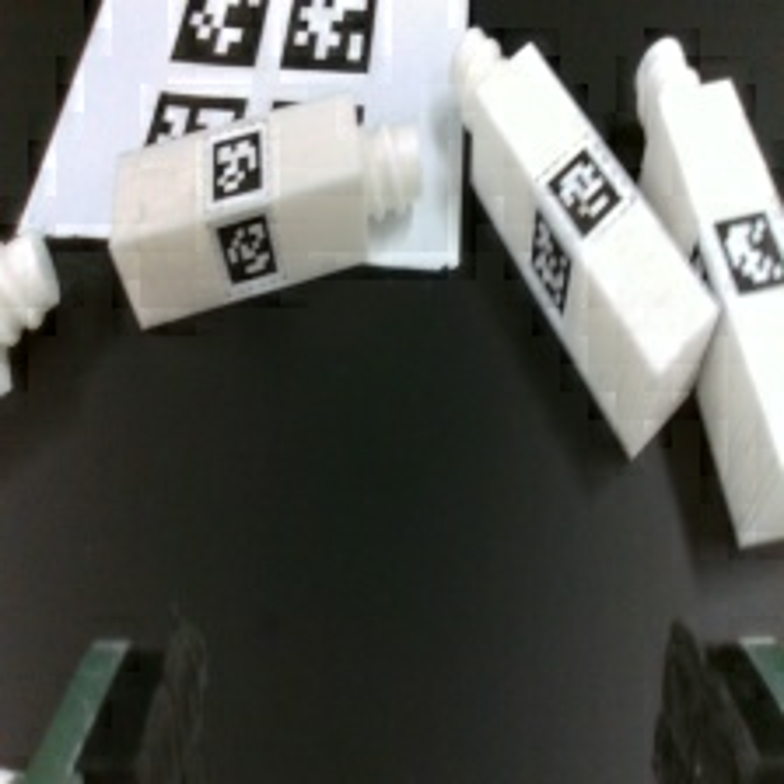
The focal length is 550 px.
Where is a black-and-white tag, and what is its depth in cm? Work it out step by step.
Pixel: (323, 33)
Endpoints: (288, 36), (372, 36)
Span in pixels = 372 - 288 = 84 px
True span ≈ 4.5 cm
Depth = focal length · true span / span in pixels = 550 · 4.5 / 84 = 29.5 cm
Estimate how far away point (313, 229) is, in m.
0.228
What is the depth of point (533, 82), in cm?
22.8
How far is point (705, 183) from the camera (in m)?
0.205
